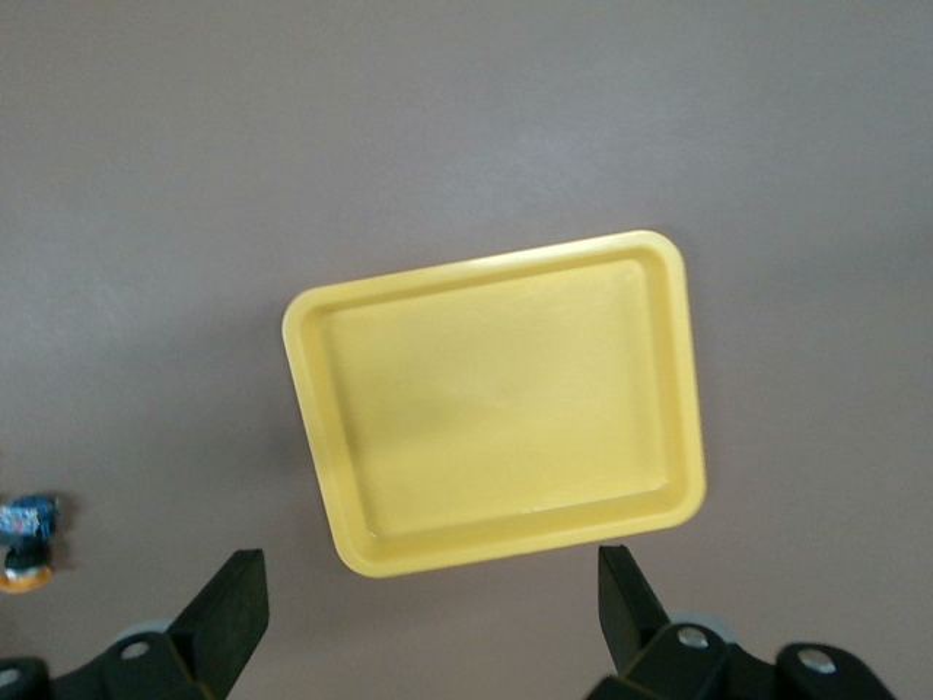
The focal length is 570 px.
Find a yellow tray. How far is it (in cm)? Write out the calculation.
Position in the image: (494, 401)
Edges: (308, 440), (694, 372)
Apparent span = √((694 − 308)² + (440 − 372)²) = 392 px
True span ≈ 33.2 cm
Distance from the camera = focal length × true span / apparent span = 570 × 33.2 / 392 = 48.3 cm
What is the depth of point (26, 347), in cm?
49.0
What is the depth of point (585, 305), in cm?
48.8
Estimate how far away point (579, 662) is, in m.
0.560
